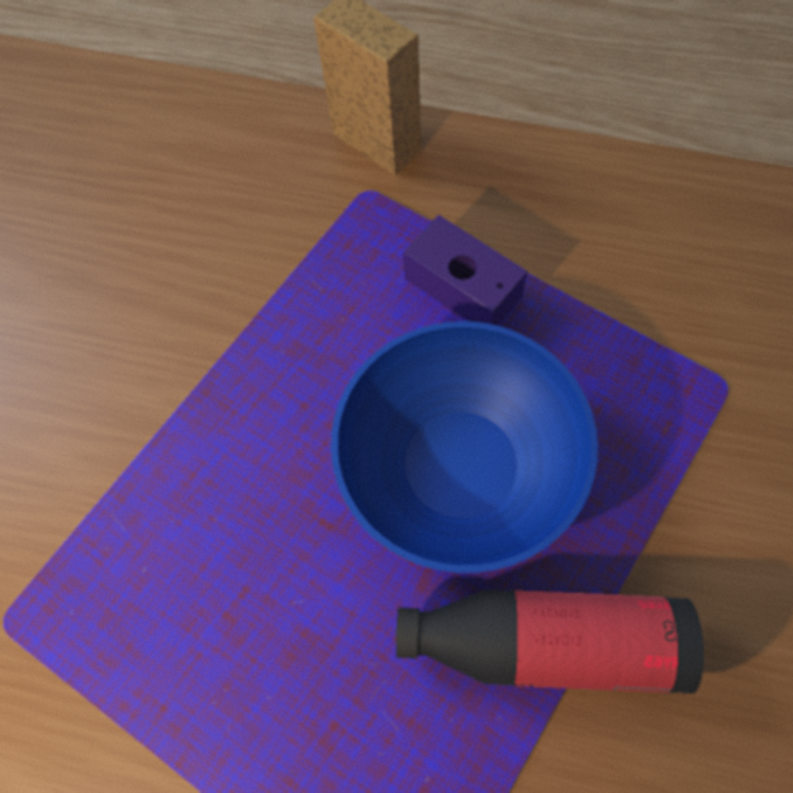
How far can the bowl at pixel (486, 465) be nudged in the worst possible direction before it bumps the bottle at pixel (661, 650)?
Approximately 0.5in
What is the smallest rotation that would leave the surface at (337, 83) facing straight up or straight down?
Approximately 90°
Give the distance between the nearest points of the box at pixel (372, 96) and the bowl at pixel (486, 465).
Approximately 6.9in
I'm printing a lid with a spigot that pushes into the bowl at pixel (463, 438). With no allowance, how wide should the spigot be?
Approximately 6.4in
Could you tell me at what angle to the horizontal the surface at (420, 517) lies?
Approximately 37°
